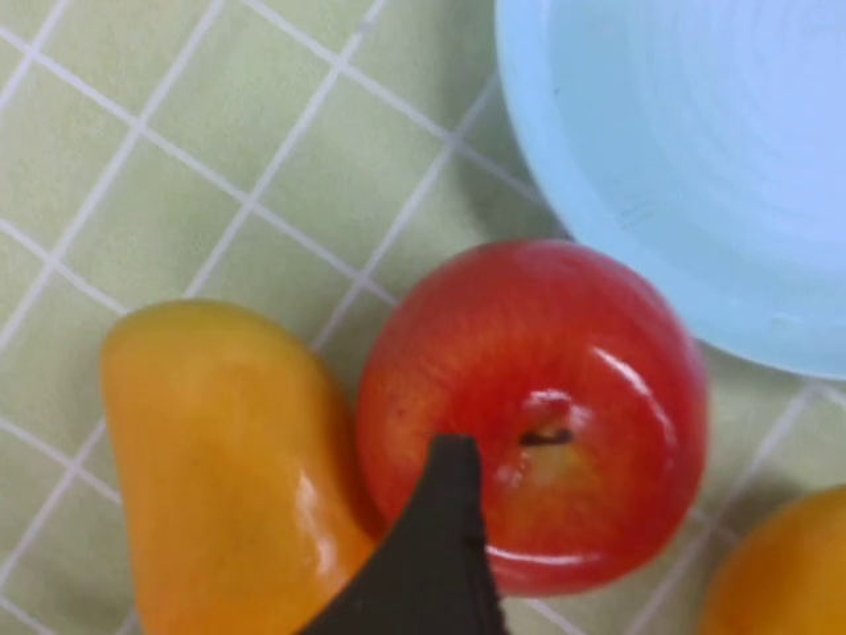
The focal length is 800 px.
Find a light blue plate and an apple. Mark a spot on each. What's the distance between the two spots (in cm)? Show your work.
Light blue plate: pixel (680, 125), depth ≈ 21.8 cm
Apple: pixel (533, 347), depth ≈ 15.4 cm
Offset across the image ≈ 7.6 cm
Depth offset = 21.8 − 15.4 = 6.4 cm
Distance = √(offset across the image² + depth offset²) = √(7.6² + 6.4²) = 9.9 cm
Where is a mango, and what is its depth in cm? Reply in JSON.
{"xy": [251, 515], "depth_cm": 18.4}
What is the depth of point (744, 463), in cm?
21.8
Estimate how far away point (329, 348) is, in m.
0.233
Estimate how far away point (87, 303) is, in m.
0.242
